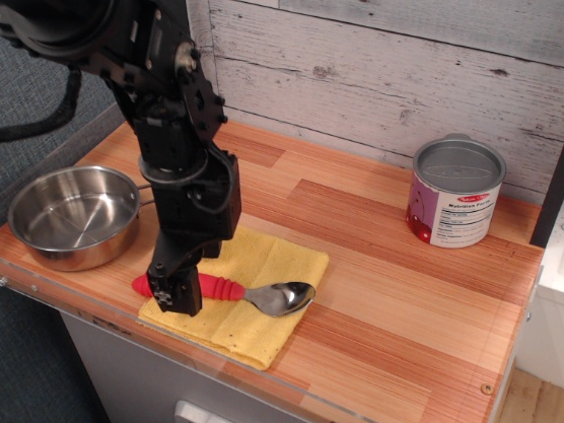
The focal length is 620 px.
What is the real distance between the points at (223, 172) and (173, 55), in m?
0.079
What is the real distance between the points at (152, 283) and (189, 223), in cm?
4.5
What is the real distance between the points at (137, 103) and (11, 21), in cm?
10.4
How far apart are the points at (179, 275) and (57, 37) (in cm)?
17.7
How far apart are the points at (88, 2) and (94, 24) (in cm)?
0.8
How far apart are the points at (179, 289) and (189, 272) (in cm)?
1.5
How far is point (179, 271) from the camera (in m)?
0.376
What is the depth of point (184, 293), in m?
0.385
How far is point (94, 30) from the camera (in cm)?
22.8
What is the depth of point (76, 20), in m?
0.220
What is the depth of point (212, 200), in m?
0.357
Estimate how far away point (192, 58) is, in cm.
30.4
